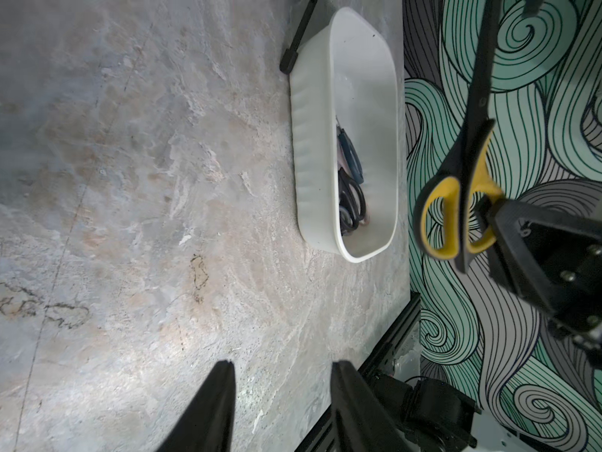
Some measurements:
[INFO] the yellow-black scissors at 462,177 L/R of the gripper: Right.
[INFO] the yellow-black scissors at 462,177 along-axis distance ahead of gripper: 11.2 cm.
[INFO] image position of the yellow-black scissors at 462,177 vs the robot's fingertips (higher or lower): Higher.
